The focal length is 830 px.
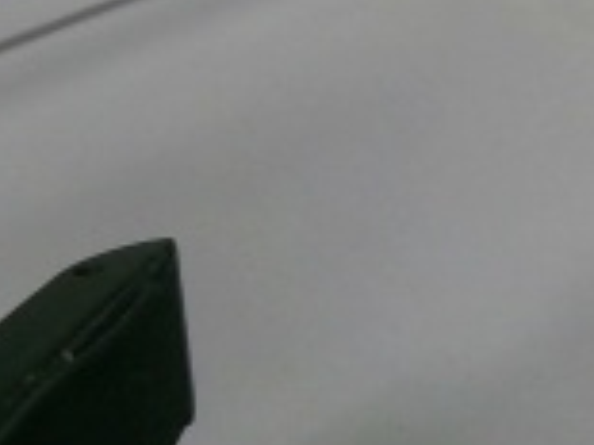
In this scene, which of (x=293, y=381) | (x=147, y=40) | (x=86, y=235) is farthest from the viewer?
(x=147, y=40)

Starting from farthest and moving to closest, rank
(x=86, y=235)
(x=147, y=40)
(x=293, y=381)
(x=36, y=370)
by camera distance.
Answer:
1. (x=147, y=40)
2. (x=86, y=235)
3. (x=293, y=381)
4. (x=36, y=370)

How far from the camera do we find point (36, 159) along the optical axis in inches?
6.97

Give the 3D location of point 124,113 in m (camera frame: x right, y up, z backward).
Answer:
(-0.035, 0.023, -0.183)

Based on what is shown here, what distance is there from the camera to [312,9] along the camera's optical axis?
0.651 feet

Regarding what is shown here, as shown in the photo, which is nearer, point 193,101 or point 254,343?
point 254,343

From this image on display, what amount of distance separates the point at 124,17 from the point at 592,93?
0.11 m

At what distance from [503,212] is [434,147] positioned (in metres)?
0.02

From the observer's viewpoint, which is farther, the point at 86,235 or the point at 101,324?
the point at 86,235

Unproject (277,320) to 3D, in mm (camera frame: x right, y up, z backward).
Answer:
(-3, -17, -152)

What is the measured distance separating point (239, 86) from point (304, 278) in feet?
0.17

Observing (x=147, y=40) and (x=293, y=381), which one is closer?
(x=293, y=381)

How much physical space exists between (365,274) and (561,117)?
0.06 m

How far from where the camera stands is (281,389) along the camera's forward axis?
144 millimetres

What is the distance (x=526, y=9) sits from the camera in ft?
0.64

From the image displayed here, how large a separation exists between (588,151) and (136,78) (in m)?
0.10

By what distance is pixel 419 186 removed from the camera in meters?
0.17

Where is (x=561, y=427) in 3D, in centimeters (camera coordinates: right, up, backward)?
(4.5, -3.5, -13.5)

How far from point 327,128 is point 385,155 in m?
0.01

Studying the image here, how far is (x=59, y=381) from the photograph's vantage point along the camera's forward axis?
72mm

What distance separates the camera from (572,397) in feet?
0.45

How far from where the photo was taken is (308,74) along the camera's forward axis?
0.612ft

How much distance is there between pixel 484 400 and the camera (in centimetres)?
13.9
